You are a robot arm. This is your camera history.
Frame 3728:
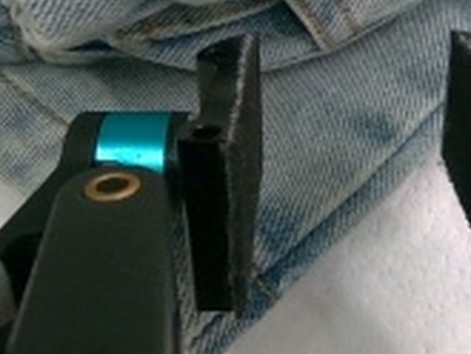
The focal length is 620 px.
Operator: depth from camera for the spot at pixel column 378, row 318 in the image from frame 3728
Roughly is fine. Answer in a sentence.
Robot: The distance from the camera to the spot at pixel column 378, row 318 in the image from frame 3728 is 125 millimetres.
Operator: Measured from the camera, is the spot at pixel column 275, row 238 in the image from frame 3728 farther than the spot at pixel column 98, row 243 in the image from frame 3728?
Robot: Yes
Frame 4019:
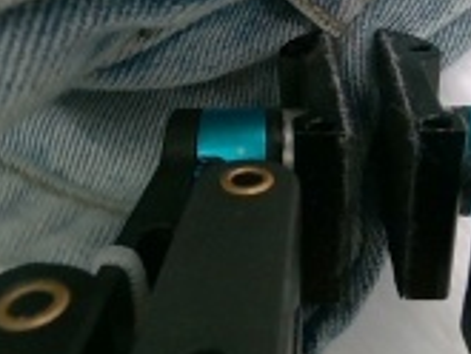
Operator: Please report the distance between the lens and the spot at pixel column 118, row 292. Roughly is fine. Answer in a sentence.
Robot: The spot at pixel column 118, row 292 sits 66 millimetres from the camera.
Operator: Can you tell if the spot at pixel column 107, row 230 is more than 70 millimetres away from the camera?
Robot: Yes
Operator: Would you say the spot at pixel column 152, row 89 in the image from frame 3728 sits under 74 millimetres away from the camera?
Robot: No
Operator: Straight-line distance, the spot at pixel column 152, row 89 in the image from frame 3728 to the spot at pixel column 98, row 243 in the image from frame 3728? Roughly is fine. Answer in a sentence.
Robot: The actual distance between the spot at pixel column 152, row 89 in the image from frame 3728 and the spot at pixel column 98, row 243 in the image from frame 3728 is close to 74 millimetres.
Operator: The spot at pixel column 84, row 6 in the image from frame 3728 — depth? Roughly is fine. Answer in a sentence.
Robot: The picture puts the spot at pixel column 84, row 6 in the image from frame 3728 at a depth of 104 millimetres.
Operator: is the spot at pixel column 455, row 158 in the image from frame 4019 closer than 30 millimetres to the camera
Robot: No
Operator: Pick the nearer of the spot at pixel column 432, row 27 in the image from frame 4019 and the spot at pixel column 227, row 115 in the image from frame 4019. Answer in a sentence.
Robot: Of the spot at pixel column 432, row 27 in the image from frame 4019 and the spot at pixel column 227, row 115 in the image from frame 4019, the camera is closer to the spot at pixel column 227, row 115 in the image from frame 4019.
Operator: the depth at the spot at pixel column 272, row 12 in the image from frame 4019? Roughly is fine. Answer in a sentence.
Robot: Measured from the camera, the spot at pixel column 272, row 12 in the image from frame 4019 is 108 millimetres away.
